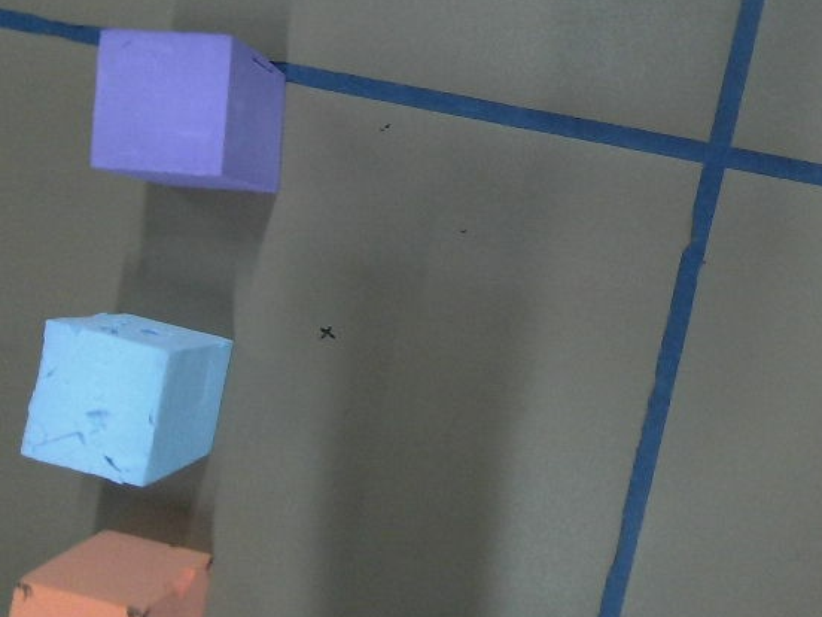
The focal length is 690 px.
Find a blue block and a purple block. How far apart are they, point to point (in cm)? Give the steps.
Blue block: at (127, 395), depth ≈ 29.3 cm
Purple block: at (189, 105), depth ≈ 28.7 cm
Offset in the image plane ≈ 12.6 cm
Depth offset = 29.3 − 28.7 = 0.6 cm
Distance = √(offset in the image plane² + depth offset²) = √(12.6² + 0.6²) = 12.6 cm
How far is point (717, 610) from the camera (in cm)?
32.3
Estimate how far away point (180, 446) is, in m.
0.317
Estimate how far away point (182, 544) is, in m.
0.350
